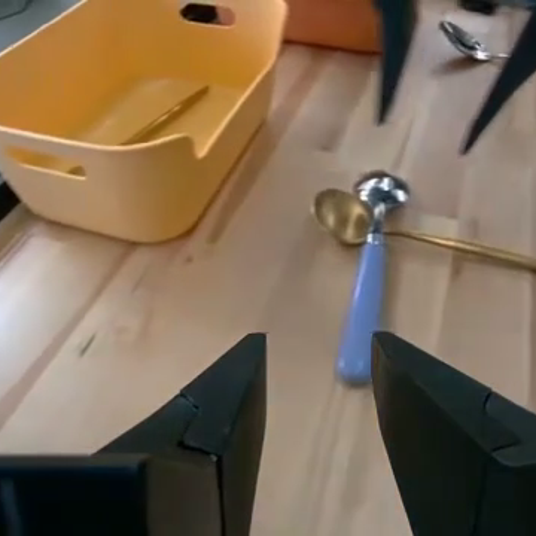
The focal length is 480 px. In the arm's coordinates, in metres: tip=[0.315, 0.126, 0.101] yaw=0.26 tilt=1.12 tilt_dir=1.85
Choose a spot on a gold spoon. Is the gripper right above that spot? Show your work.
Gold spoon: pixel (343, 215)
Where the gripper would land: (314, 518)
Gap right in the image ≈ 0.025 m
Gap up in the image ≈ 0.173 m
Image right, in the arm's axes = (cos(yaw), sin(yaw)) = (cos(0.26), sin(0.26)) = (0.966, 0.257)
Image up, in the arm's axes = (-sin(yaw), cos(yaw)) = (-0.257, 0.966)
Move = gap right × image right + gap up × image up = 0.025 × (0.966, 0.257) + 0.173 × (-0.257, 0.966) = (-0.020, 0.174) m
Goal = tip + move = (0.315, 0.126) + (-0.020, 0.174) = (0.295, 0.300) m
Length of the move = √((-0.020)² + 0.174²) = 0.175 m
Lined up (within 0.02 m)? 0.175 ≥ 0.02, so no
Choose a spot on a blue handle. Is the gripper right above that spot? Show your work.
Blue handle: pixel (362, 297)
Where the gripper would land: (314, 518)
Gap right in the image ≈ 0.030 m
Gap up in the image ≈ 0.107 m
Image right, in the arm's axes = (cos(yaw), sin(yaw)) = (cos(0.26), sin(0.26)) = (0.966, 0.257)
Image up, in the arm's axes = (-sin(yaw), cos(yaw)) = (-0.257, 0.966)
Move = gap right × image right + gap up × image up = 0.030 × (0.966, 0.257) + 0.107 × (-0.257, 0.966) = (0.001, 0.111) m
Goal = tip + move = (0.315, 0.126) + (0.001, 0.111) = (0.316, 0.237) m
Length of the move = √(0.001² + 0.111²) = 0.111 m
Lined up (within 0.02 m)? 0.111 ≥ 0.02, so no
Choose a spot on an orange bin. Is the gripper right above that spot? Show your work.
Orange bin: pixel (52, 106)
Where the gripper would land: (314, 518)
Gap right in the image ≈ -0.168 m
Gap up in the image ≈ 0.248 m
Image right, in the arm's axes = (cos(yaw), sin(yaw)) = (cos(0.26), sin(0.26)) = (0.966, 0.257)
Image up, in the arm's axes = (-sin(yaw), cos(yaw)) = (-0.257, 0.966)
Move = gap right × image right + gap up × image up = -0.168 × (0.966, 0.257) + 0.248 × (-0.257, 0.966) = (-0.226, 0.196) m
Goal = tip + move = (0.315, 0.126) + (-0.226, 0.196) = (0.089, 0.322) m
Length of the move = √((-0.226)² + 0.196²) = 0.299 m
Lined up (within 0.02 m)? 0.299 ≥ 0.02, so no
